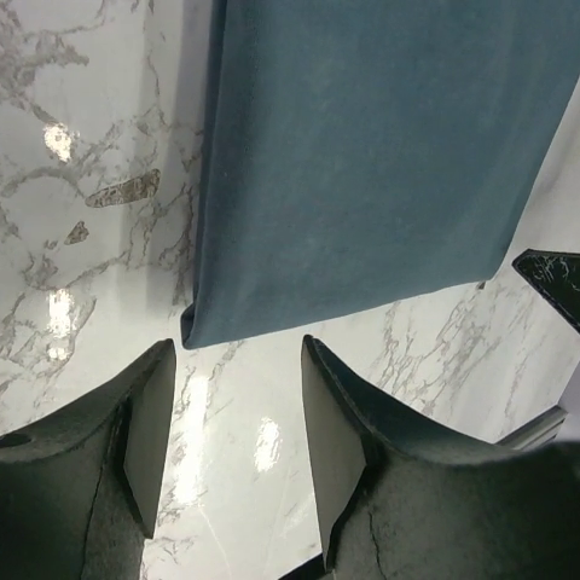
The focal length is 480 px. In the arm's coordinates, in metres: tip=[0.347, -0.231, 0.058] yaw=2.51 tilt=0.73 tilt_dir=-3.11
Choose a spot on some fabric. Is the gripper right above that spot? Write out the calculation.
Fabric: pixel (381, 132)
Spot straight below the gripper: (197, 320)
Offset right in the image ≈ 0.087 m
Offset up in the image ≈ 0.057 m
Image right, in the arm's axes = (cos(yaw), sin(yaw)) = (cos(2.51), sin(2.51)) = (-0.807, 0.590)
Image up, in the arm's axes = (-sin(yaw), cos(yaw)) = (-0.590, -0.807)
Move = offset right * image right + offset up * image up = 0.087 * (-0.807, 0.590) + 0.057 * (-0.590, -0.807) = (-0.104, 0.005) m
Goal = tip + move = (0.347, -0.231) + (-0.104, 0.005) = (0.243, -0.226) m
Length of the move = sqrt((-0.104)^2 + 0.005^2) = 0.104 m
Lined up (within 0.02 m)? 0.104 >= 0.02, so no
